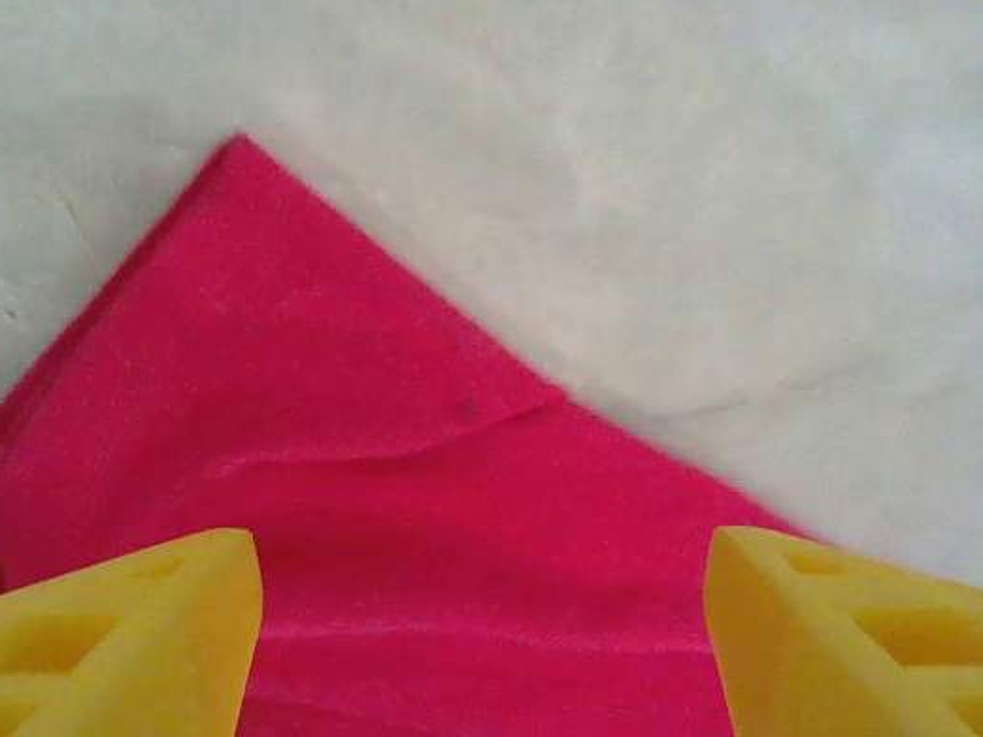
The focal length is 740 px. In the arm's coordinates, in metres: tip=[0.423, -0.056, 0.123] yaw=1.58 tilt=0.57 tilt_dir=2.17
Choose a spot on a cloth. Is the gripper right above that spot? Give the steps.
Cloth: pixel (317, 379)
Where the gripper would land: (282, 374)
Offset right in the picture: about 0.009 m
Offset up in the picture: about -0.002 m
Picture right, in the arm's axes = (cos(yaw), sin(yaw)) = (cos(1.58), sin(1.58)) = (-0.009, 1.000)
Picture up, in the arm's axes = (-sin(yaw), cos(yaw)) = (-1.000, -0.009)
Move = offset right * picture right + offset up * picture up = 0.009 * (-0.009, 1.000) + (-0.002) * (-1.000, -0.009) = (0.002, 0.009) m
New position = tip + move = (0.423, -0.056) + (0.002, 0.009) = (0.425, -0.047) m
Distance to move = sqrt(0.002^2 + 0.009^2) = 0.009 m
Lined up (within 0.02 m)? 0.009 < 0.02, so yes
